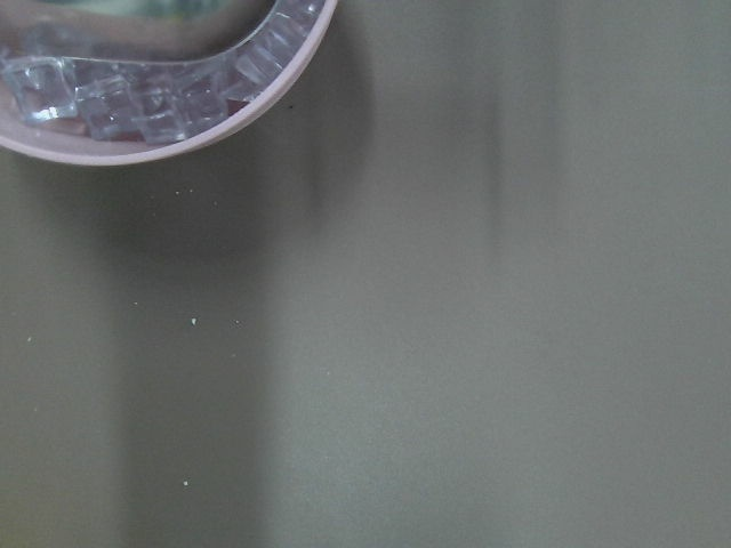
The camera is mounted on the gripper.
> depth from camera for the point at 63,72
about 0.234 meters
> What is the distance between the point at 161,70 and the point at 63,72, measured point to point?
about 0.042 meters
> From the camera, how far is the point at 712,389?
about 0.303 meters
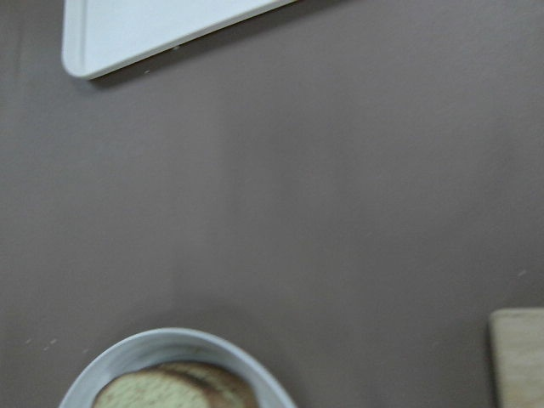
> depth from camera for the point at 7,269
about 0.355 meters
> What is the distance between the point at 331,264 and the point at 519,53, measured point to point?
about 0.166 meters
> From the camera, how far is the point at 331,264?
about 0.246 meters
